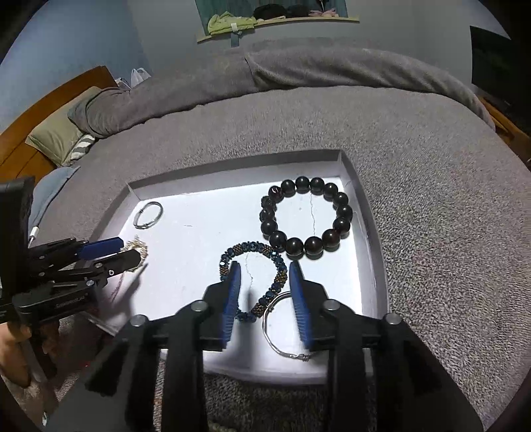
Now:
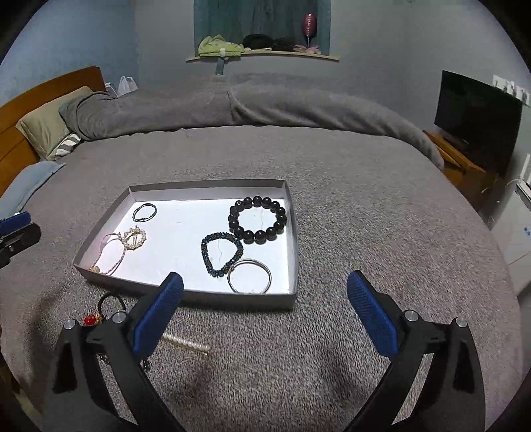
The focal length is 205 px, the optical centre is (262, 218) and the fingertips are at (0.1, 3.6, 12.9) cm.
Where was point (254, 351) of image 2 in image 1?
out of view
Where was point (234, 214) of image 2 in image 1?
[268, 210]
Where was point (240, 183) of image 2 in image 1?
[273, 160]
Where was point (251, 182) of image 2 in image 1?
[290, 156]
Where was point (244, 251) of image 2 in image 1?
[288, 274]
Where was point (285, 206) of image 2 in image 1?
[347, 190]
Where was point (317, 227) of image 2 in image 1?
[398, 222]
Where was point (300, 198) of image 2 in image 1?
[363, 176]
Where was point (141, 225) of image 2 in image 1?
[144, 233]
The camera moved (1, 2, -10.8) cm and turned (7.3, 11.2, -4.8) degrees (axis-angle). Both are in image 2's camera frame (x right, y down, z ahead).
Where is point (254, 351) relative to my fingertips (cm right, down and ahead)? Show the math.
In image 1: out of view, so can't triangulate
Estimated depth ≈ 15.8 cm
Right of the camera ≈ -0.8 cm
Down from the camera ≈ 12.2 cm
Offset = (right, down, depth) - fingertips = (-0.8, 12.2, 15.8) - (0.1, 3.6, 12.9) = (-0.9, 8.6, 2.9) cm
Between the fingers? no
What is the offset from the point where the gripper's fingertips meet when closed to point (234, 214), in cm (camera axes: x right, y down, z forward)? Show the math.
In image 1: (268, 210)
Lens distortion: small
With the camera's turn undone = (268, 210) rotated by (-7.3, -11.2, 4.8) degrees = (227, 235)
Disparity in y = 235 - 214 = 21 px
Pixels from centre = 235 - 218 = 17 px
Depth = (focal length × move down - pixels from centre × move ahead) / disparity = (205 × 2 - 17 × (-10.8)) / 21 = (410 - (-183.6)) / 21 = 593.6 / 21 = 28.3 cm
Right of the camera = (x - centre x) × depth / focal length = (234 - 262) × 28.3 / 205 = -3.9 cm
Down from the camera = (y - centre y) × depth / focal length = (214 - 218) × 28.3 / 205 = -0.6 cm
Offset = (right, down, depth) - fingertips = (-3.9, -0.6, 28.3) - (0.1, 3.6, 12.9) = (-4.0, -4.2, 15.4) cm
Between the fingers? no
